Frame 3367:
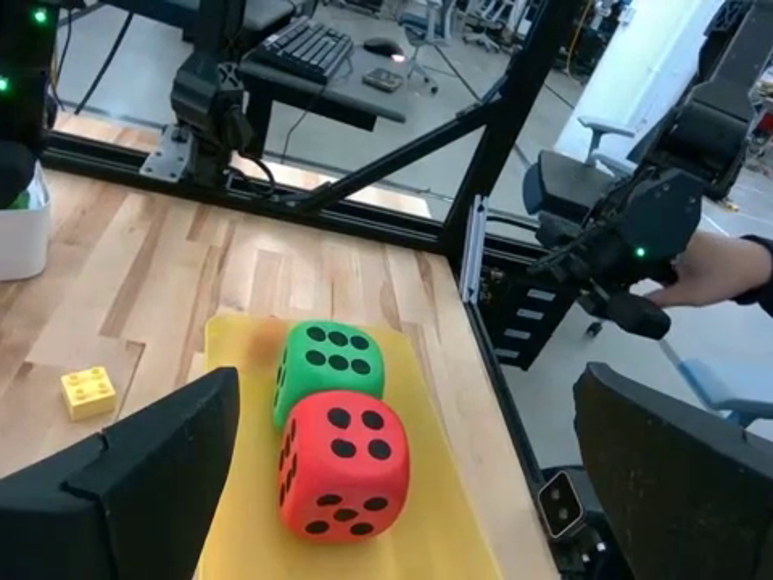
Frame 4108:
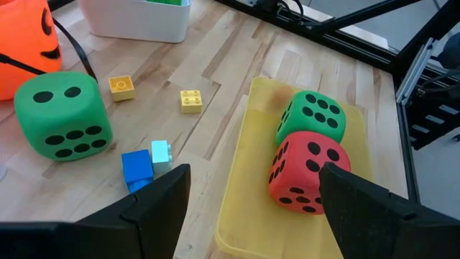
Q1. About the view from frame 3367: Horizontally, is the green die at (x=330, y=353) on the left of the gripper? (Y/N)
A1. Y

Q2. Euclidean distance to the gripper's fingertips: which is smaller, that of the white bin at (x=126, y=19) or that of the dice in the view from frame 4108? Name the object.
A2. the dice

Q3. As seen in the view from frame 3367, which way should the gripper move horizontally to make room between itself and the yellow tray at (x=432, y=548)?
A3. left

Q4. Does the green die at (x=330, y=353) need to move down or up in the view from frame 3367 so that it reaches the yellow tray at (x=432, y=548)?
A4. down

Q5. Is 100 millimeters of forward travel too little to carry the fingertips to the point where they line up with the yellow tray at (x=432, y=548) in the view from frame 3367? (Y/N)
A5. Y

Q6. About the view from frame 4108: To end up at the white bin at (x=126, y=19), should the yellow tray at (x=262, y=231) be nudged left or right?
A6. left

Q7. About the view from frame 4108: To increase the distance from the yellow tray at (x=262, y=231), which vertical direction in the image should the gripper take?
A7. up

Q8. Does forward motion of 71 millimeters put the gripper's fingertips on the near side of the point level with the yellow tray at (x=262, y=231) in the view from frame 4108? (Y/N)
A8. Y

